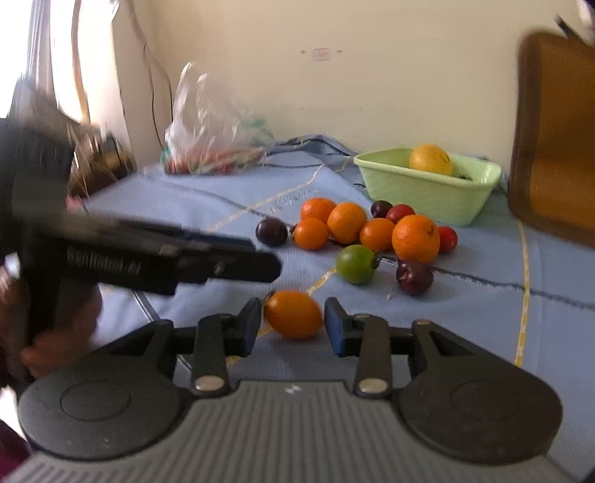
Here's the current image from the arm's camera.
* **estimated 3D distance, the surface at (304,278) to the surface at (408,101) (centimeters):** 36
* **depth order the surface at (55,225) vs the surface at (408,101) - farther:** surface at (408,101)
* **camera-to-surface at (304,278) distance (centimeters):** 22
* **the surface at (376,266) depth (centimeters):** 19
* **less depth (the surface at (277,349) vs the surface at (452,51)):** surface at (277,349)
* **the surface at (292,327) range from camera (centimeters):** 14
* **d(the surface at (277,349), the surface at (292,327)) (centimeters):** 3
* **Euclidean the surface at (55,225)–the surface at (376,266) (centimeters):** 19
